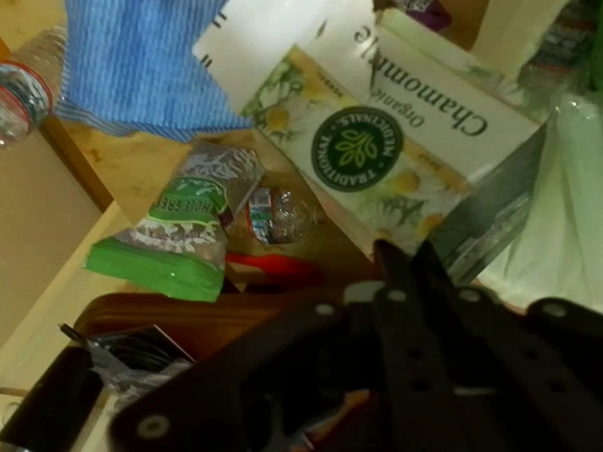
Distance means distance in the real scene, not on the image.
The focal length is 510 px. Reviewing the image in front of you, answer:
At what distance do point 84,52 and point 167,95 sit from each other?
8.5cm

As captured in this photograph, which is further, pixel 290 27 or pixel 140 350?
pixel 140 350

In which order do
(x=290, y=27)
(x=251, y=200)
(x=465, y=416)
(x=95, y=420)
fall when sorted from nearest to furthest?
(x=465, y=416) < (x=290, y=27) < (x=251, y=200) < (x=95, y=420)

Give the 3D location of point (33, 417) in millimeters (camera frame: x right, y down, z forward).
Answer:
(-316, 226, 613)

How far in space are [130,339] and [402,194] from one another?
594 mm

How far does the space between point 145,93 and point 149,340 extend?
0.321 m

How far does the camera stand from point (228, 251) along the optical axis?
0.772 metres

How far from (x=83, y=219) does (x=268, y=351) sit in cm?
223.9

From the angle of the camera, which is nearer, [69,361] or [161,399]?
[161,399]

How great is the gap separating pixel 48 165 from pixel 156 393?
2.181m

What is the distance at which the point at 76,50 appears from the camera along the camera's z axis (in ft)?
1.638

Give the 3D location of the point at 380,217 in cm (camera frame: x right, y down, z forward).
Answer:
(2.5, -0.3, 16.2)

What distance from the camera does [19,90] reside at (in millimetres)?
475

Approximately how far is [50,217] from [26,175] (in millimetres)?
182

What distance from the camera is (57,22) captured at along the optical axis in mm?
560

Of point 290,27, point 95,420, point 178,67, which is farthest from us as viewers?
point 95,420

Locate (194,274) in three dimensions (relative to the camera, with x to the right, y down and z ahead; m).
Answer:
(-0.100, 0.046, 0.483)

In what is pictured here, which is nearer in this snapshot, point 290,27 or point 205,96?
point 290,27

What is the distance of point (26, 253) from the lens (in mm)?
1914

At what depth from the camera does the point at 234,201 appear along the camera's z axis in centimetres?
56.2

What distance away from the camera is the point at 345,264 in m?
0.722

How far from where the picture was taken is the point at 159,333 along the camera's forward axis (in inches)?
26.08

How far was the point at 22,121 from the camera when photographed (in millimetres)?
478
